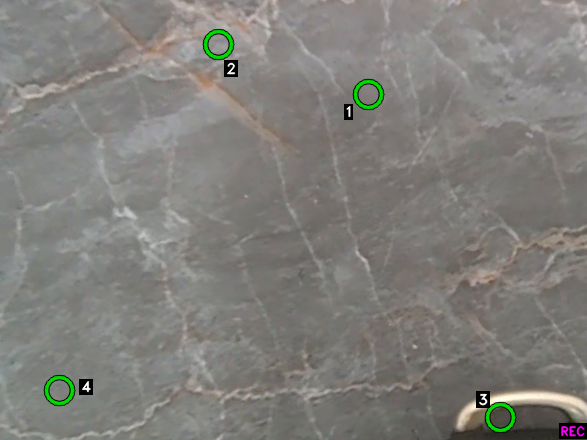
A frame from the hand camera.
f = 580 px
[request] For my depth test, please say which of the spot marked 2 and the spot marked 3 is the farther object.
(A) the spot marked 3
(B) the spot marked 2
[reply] (B)
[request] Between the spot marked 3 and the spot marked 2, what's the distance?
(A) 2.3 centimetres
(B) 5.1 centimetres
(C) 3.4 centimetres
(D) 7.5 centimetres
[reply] (D)
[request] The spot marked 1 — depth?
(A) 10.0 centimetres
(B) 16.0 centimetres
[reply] (A)
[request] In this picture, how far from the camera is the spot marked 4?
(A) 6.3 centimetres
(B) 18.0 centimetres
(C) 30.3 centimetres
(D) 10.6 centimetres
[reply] (D)
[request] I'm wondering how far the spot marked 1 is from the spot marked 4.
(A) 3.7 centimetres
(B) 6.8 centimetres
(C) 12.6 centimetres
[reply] (B)
